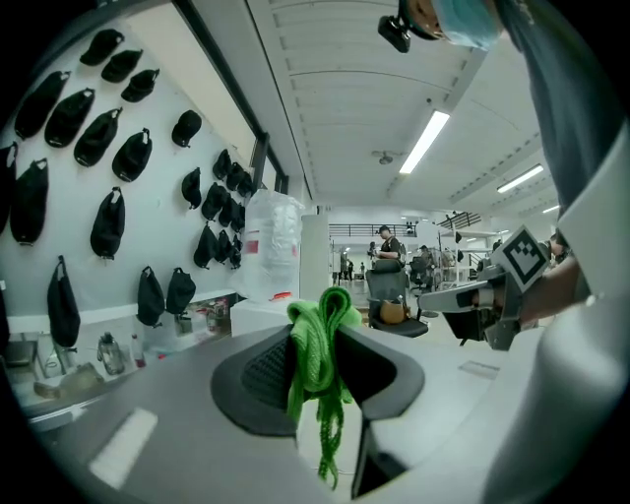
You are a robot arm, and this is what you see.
delta depth point column 419, row 157 vs point column 232, row 162, in centimeters? Answer: roughly 53.6 cm
I'd like the distance from the camera to point column 447, row 196. Use centimeters. Answer: roughly 300.6 cm
What is the depth value of point column 303, row 195, in centimeters? Answer: roughly 251.8 cm
how far point column 447, row 196 from point column 252, row 341
Use centimeters. Answer: roughly 485.1 cm
From where the camera is, is point column 252, row 341 the more distant one compared to point column 258, row 253? Answer: no
